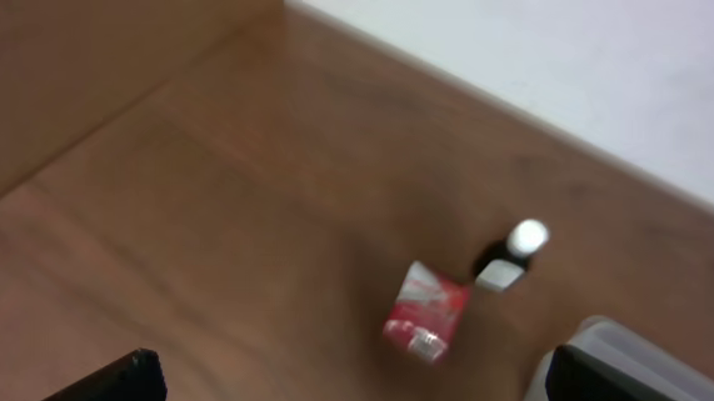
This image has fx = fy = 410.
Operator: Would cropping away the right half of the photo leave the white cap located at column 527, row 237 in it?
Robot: no
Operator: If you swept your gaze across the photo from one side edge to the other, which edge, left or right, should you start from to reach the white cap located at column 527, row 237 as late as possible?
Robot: left
